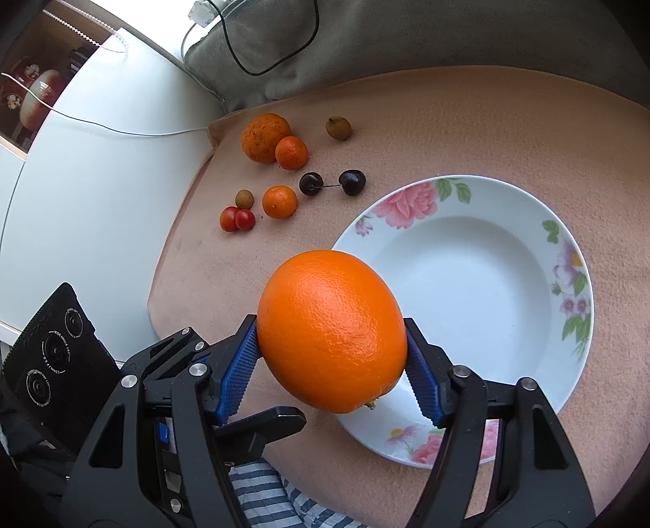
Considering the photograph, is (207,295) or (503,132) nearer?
(503,132)

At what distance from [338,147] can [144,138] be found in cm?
38.3

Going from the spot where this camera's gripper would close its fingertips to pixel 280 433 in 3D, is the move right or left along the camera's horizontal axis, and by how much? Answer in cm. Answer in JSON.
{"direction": "left", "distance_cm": 2.1}

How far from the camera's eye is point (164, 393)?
6.1 centimetres

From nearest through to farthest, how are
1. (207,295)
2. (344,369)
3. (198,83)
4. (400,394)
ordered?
(344,369) < (400,394) < (207,295) < (198,83)

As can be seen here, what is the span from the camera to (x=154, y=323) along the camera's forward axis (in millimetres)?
378

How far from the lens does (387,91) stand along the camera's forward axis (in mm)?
248

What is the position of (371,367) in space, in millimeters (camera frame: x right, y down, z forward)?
(15, 38, 80)

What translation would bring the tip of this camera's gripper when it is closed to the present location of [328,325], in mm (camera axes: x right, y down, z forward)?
(0, -13, -46)

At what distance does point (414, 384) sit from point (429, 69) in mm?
300

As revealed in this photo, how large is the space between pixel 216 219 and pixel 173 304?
15.6 centimetres

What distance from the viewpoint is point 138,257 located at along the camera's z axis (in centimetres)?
39.6

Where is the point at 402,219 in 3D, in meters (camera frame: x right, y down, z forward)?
(0.053, -0.026, 0.168)

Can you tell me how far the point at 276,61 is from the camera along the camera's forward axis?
0.27 m

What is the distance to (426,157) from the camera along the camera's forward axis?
0.646 ft

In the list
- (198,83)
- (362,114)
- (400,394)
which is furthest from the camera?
(198,83)

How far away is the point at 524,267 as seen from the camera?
118 mm

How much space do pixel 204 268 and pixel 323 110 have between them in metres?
0.28

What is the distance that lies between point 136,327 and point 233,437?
19.90 inches

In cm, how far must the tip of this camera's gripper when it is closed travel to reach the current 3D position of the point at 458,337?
8.2

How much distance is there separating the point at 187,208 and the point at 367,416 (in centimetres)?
47.5

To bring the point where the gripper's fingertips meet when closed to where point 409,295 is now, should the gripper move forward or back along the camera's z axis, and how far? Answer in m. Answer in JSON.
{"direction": "forward", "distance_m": 0.035}

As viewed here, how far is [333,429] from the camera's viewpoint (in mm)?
154

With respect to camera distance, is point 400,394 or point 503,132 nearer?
point 400,394

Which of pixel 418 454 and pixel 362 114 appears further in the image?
pixel 362 114

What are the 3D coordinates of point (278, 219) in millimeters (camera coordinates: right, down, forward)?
(-53, -40, 272)

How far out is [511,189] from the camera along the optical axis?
120 mm
